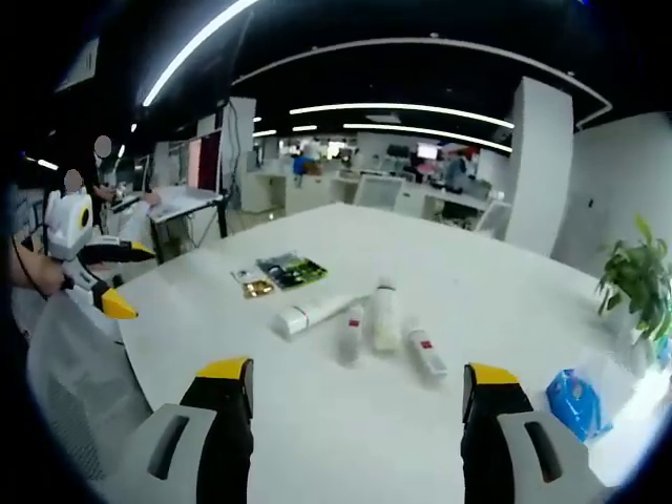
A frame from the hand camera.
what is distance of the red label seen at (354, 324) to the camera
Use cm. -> About 32.2 cm.
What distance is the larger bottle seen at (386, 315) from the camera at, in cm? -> About 33.3 cm.
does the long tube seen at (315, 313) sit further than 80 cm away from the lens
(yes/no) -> No.
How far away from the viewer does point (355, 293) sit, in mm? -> About 449 mm.
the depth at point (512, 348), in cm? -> About 30.5 cm.
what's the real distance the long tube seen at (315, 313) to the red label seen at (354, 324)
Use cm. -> About 6.7 cm.
